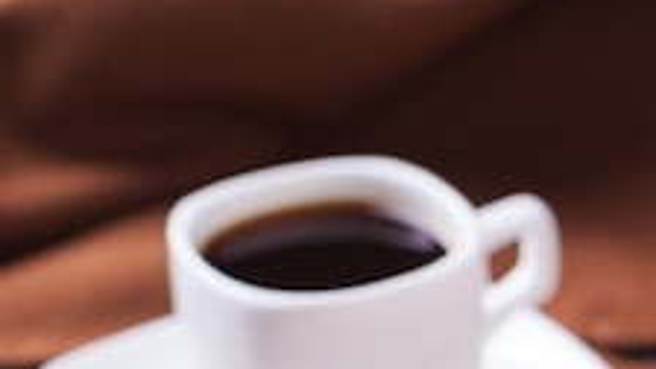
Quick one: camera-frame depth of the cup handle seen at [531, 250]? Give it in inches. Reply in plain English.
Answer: The distance from the camera to the cup handle seen at [531, 250] is 33.4 inches.
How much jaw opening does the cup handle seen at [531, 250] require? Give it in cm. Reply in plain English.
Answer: In reality, the cup handle seen at [531, 250] is 1.6 centimeters wide.
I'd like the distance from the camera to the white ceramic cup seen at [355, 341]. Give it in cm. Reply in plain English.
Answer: The camera is separated from the white ceramic cup seen at [355, 341] by 79.8 centimeters.
